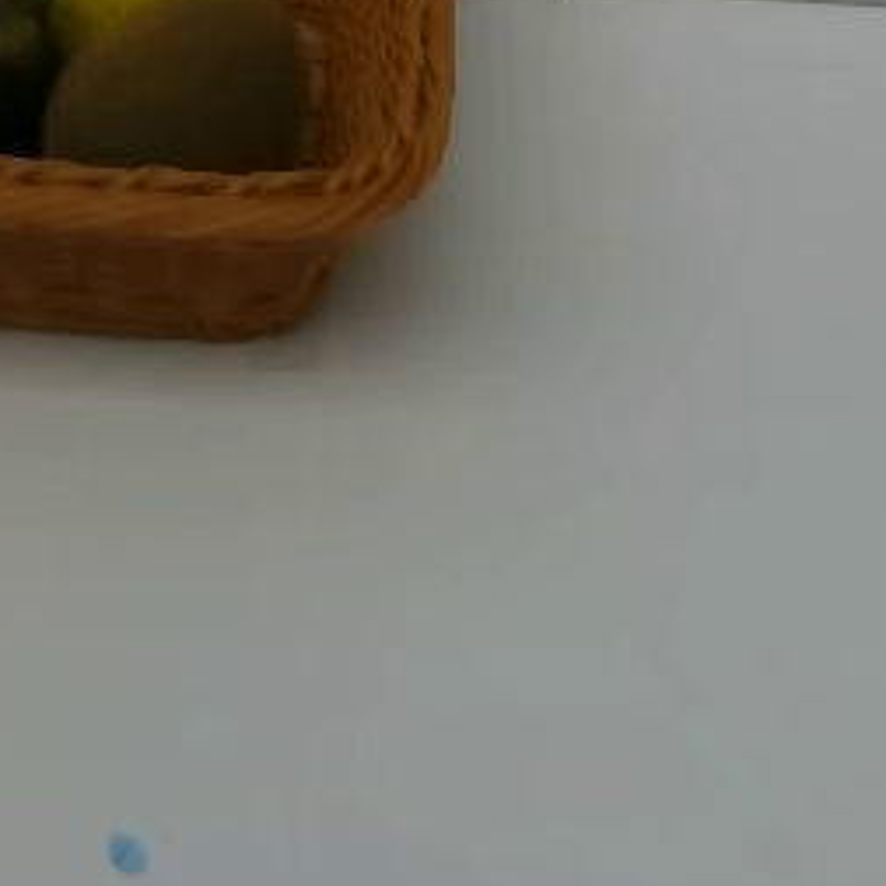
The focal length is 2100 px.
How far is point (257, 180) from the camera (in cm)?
51.7
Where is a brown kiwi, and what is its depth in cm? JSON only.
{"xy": [201, 82], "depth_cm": 55.7}
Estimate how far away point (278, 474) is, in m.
0.558
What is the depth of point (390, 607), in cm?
52.7
